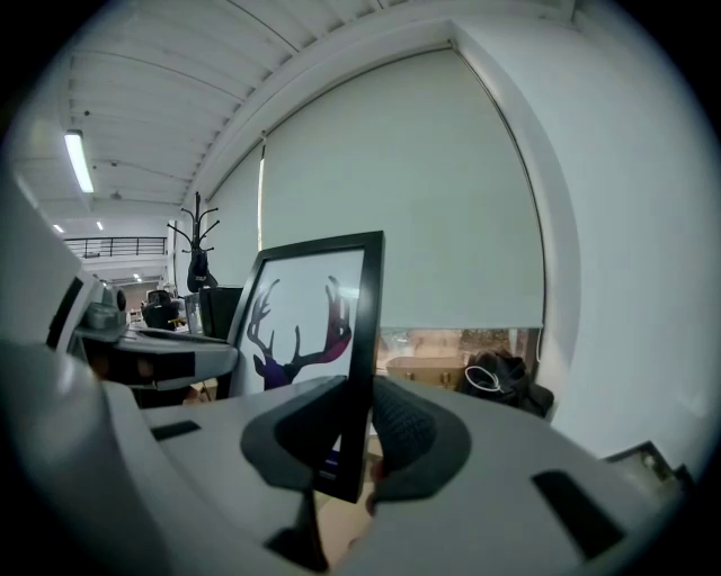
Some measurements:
Q: Find the depth of the spot at 408,258. (Unit: cm) No need to be exact. Just the number.
A: 73
Q: Estimate how far from the lens the spot at 252,168 is. (Unit: cm) No need to be exact. Just the number.
A: 120
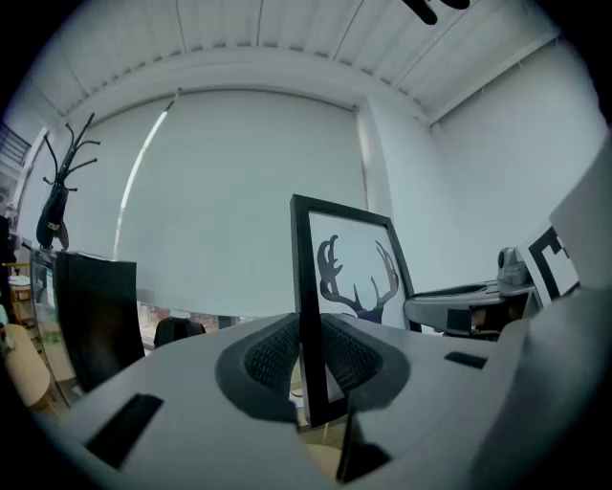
Q: Find the depth of the spot at 341,164. (Unit: cm) No need to be exact. Just the number.
A: 96
Q: Estimate how far from the lens the spot at 265,200 is. (Unit: cm) No need to be exact. Just the number.
A: 78
